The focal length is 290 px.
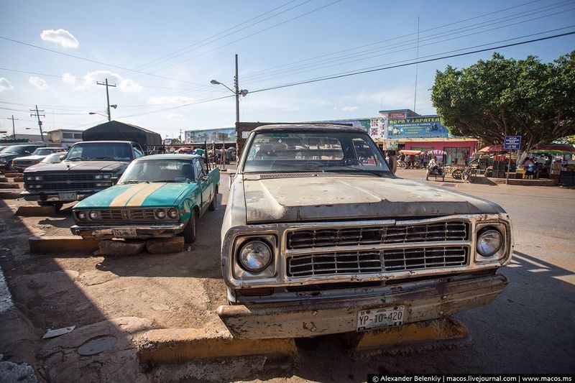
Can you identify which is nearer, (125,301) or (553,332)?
(553,332)

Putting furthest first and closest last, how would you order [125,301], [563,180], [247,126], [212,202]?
1. [563,180]
2. [247,126]
3. [212,202]
4. [125,301]

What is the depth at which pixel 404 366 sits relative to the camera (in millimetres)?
2203

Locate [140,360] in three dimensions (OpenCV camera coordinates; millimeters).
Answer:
(-1119, 1286, 2219)

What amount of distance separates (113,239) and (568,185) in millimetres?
20265

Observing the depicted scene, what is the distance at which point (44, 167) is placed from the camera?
712 centimetres

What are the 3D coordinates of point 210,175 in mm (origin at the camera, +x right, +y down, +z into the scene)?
(-1931, -395, 7285)

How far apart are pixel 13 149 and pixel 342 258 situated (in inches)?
966

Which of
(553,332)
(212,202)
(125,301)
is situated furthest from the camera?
(212,202)

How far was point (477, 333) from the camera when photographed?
2.61 metres

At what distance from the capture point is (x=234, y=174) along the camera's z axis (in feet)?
11.3

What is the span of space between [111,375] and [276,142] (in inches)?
103

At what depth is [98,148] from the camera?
26.7ft

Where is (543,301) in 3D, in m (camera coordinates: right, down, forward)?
(2.77, 1.19, 3.16)

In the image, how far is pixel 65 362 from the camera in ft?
7.34

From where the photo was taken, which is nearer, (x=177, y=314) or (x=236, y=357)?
(x=236, y=357)

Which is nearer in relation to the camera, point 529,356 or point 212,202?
point 529,356

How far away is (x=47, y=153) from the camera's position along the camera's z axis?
1620 centimetres

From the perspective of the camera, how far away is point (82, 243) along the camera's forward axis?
481 cm

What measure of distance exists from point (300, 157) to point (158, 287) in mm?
2355

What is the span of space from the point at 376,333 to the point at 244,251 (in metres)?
1.37

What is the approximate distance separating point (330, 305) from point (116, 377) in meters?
1.67

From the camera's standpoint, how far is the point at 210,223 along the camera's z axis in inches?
264
